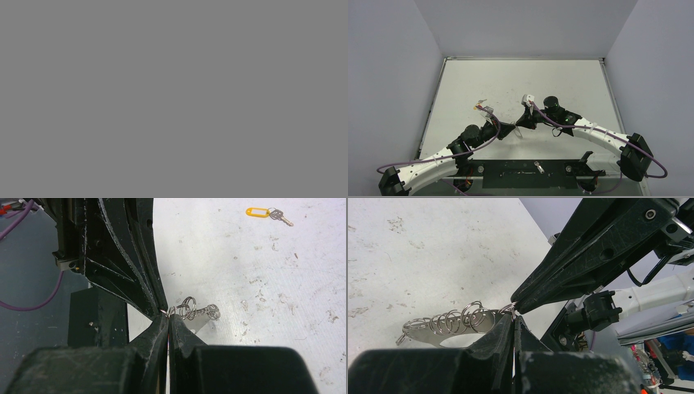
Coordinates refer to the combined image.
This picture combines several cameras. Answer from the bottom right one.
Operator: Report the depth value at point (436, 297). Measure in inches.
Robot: approx. 11.8 in
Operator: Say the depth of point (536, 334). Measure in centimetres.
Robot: approx. 42.9 cm
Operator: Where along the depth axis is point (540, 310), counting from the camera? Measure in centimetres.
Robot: approx. 48.1 cm
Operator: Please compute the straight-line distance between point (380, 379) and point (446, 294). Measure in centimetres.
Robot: approx. 30.5 cm
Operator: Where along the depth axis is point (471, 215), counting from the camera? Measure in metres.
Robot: approx. 0.458 m
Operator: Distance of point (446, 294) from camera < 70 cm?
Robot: yes
